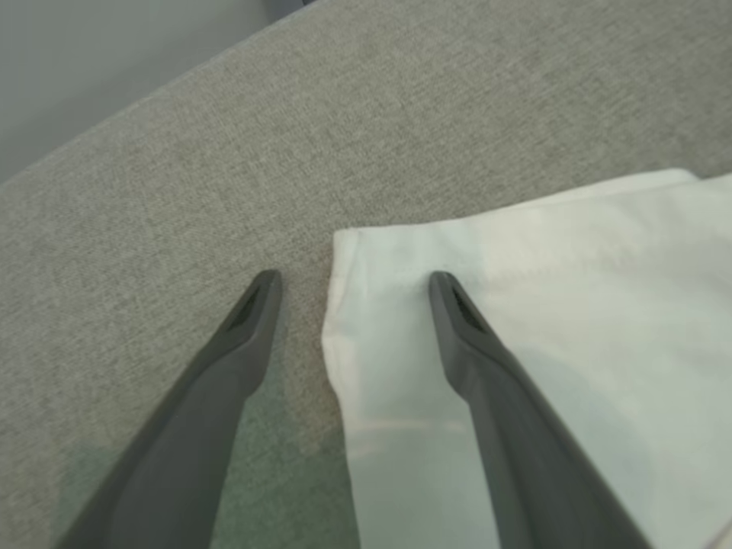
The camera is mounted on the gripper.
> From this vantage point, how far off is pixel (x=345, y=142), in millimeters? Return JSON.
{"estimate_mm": 105}
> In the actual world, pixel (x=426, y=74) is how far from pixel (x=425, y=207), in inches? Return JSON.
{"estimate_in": 1.8}
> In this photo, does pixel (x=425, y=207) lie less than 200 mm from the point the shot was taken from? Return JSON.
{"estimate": true}
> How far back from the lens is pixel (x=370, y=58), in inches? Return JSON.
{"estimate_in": 4.6}
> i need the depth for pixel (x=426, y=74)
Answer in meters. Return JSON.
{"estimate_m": 0.115}
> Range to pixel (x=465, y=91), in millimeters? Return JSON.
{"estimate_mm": 111}
